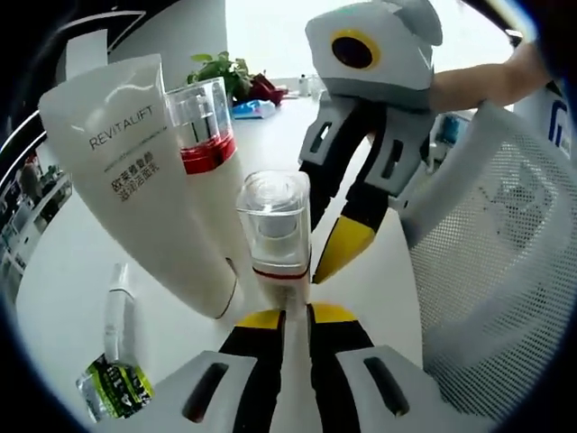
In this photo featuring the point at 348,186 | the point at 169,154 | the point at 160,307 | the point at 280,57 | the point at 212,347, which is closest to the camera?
the point at 169,154

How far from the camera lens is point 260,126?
554mm

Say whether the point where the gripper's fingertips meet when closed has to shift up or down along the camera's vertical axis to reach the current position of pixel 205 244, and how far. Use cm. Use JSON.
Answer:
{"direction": "up", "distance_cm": 3.6}

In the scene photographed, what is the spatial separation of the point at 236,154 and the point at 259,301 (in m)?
0.124

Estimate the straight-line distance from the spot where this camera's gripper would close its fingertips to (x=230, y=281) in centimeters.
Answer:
4.2

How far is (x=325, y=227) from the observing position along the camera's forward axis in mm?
222

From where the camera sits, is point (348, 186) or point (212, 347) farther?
point (348, 186)

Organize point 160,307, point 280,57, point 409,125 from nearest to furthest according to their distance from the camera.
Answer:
point 409,125
point 160,307
point 280,57

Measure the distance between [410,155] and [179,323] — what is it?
0.226 metres

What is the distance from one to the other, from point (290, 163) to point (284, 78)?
2.038m

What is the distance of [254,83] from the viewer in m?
0.736

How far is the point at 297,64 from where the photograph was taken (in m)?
1.665

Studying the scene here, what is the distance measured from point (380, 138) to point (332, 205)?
152 millimetres

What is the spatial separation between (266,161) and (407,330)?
34.4cm

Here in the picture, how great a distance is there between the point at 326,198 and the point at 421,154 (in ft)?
0.240

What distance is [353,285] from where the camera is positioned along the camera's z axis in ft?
0.544

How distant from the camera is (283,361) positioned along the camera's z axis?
118mm

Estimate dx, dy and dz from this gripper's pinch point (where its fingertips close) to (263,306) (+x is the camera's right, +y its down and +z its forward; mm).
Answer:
(-23, 29, 31)

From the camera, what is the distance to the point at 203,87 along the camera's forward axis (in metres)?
0.075

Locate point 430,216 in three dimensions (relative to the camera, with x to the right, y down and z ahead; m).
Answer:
(0.163, -0.001, 0.183)

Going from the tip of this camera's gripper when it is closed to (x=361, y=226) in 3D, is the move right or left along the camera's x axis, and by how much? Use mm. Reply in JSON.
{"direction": "right", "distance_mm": 40}

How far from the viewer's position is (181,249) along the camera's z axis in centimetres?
7.6

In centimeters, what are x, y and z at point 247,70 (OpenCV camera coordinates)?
(-20.7, -67.2, 67.4)

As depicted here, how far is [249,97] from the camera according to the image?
731 millimetres

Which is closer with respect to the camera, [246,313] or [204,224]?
[204,224]

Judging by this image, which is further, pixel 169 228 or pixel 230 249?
pixel 230 249

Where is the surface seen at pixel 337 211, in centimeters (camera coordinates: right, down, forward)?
(5.8, -0.7, 24.2)
